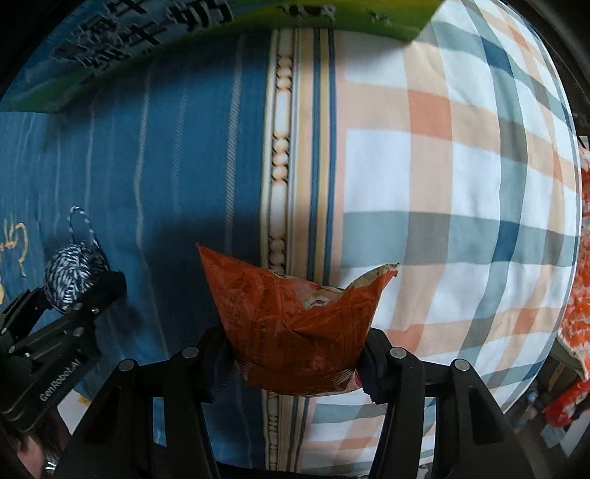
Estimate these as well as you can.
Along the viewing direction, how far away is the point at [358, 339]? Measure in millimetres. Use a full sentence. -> From the viewpoint of this photo, the point at [358, 339] is 76 mm away.
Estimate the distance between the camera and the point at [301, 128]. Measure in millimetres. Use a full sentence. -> From the lens, the point at [301, 128] is about 126 mm away.
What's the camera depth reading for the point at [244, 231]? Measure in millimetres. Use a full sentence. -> The camera sees the point at [244, 231] at a depth of 144 mm.
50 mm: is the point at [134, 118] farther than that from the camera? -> yes
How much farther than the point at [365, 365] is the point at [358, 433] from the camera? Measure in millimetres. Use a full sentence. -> The extra depth of the point at [358, 433] over the point at [365, 365] is 116 mm.
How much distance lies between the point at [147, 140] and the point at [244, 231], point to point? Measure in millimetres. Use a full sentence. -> As the crow flies, the point at [147, 140] to the point at [244, 231] is 107 mm.
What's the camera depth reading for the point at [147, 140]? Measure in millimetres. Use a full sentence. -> The point at [147, 140] has a depth from the camera of 132 mm.
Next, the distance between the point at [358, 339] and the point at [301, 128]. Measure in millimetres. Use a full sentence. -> The actual distance between the point at [358, 339] and the point at [301, 128] is close to 120 mm.
